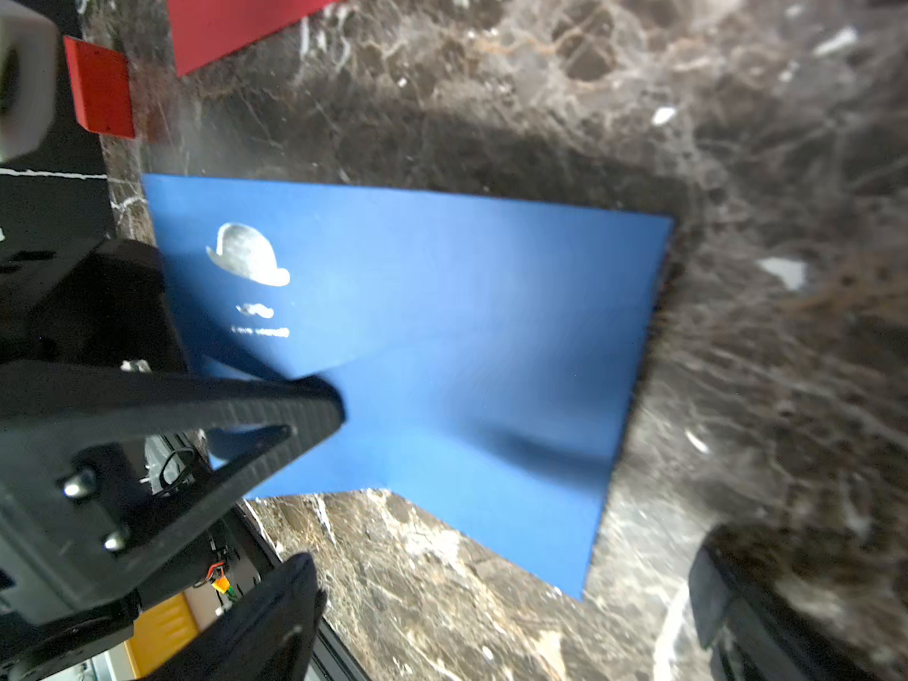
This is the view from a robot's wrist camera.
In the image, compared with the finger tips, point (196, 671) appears lower.
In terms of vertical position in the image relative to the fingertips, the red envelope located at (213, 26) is further up.
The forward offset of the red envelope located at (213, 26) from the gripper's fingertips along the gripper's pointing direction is 0.190 meters.
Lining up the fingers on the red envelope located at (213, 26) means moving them 0.158 meters left and 0.141 meters up.
